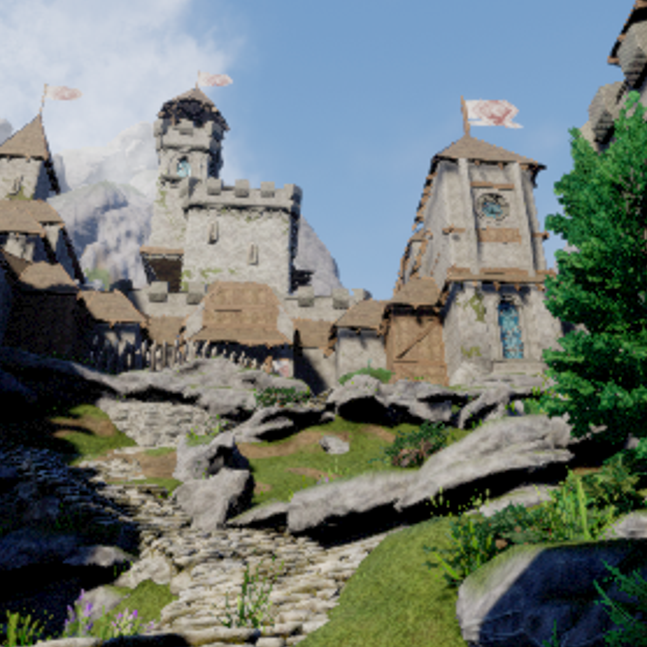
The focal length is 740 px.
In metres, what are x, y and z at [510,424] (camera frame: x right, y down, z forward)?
(4.25, 2.26, 16.28)

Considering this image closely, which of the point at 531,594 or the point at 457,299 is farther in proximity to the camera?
the point at 457,299

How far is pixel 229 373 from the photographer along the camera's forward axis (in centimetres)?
3623

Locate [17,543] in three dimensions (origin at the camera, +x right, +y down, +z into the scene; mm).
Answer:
(-6608, 4843, 17474)

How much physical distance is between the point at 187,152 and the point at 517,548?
257ft

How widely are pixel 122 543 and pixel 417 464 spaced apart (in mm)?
6951

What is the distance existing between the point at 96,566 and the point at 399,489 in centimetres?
664

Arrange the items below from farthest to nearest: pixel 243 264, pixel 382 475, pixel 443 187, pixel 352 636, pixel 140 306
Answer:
pixel 243 264
pixel 140 306
pixel 443 187
pixel 382 475
pixel 352 636

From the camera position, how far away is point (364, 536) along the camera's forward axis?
59.2ft

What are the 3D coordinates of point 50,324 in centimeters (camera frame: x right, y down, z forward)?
(-1436, 3, 4211)

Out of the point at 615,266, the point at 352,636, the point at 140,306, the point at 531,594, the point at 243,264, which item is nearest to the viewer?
the point at 531,594

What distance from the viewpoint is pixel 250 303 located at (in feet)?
155

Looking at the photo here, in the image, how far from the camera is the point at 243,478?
66.4 feet

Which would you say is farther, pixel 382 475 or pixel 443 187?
pixel 443 187

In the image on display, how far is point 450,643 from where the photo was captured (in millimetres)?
8709

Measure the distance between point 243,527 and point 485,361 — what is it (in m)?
22.9

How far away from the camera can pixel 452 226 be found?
43.3 m

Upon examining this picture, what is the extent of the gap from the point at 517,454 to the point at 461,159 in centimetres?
3318

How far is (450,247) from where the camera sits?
1704 inches

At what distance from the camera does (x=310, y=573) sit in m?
13.0

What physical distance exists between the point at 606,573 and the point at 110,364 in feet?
112

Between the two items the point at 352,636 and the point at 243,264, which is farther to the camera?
the point at 243,264

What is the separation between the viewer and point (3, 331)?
41.6 metres
